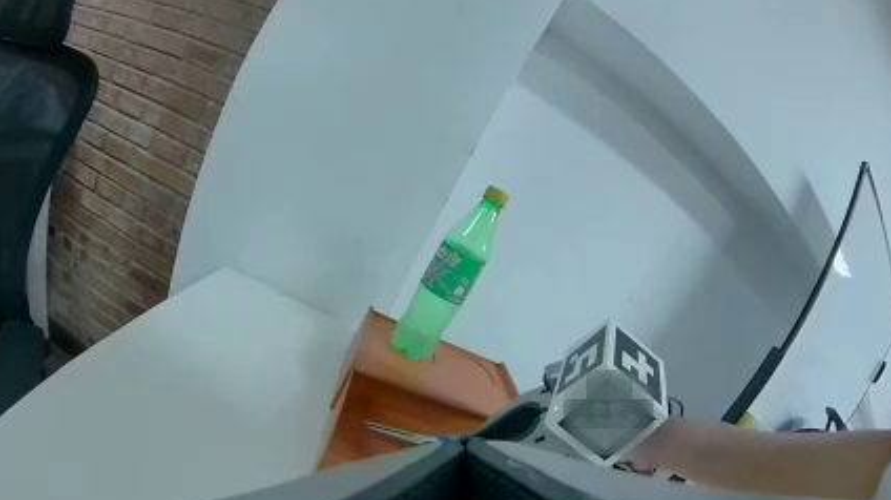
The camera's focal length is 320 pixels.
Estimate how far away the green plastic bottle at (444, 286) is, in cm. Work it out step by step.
Real span: about 23.6 cm
Edge pixels: (406, 353), (500, 189)
Span in pixels = sqrt((500 - 406)^2 + (353 - 189)^2) = 189 px
Depth = focal length * real span / span in pixels = 320 * 23.6 / 189 = 40.0 cm
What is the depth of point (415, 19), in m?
0.399
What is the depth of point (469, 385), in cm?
42.5
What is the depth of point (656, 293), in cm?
79.8
